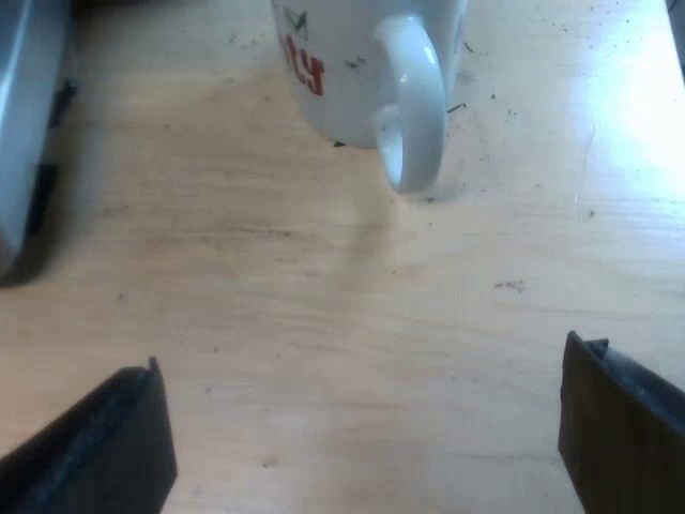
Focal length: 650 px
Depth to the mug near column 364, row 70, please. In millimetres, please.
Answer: approximately 256 mm
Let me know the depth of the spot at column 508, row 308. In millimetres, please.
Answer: approximately 273 mm
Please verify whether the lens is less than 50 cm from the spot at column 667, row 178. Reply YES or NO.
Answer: YES
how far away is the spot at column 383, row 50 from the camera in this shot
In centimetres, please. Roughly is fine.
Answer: approximately 23 cm
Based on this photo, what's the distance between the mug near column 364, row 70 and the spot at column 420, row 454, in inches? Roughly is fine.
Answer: approximately 6 in
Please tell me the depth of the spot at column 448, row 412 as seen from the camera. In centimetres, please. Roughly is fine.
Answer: approximately 26 cm
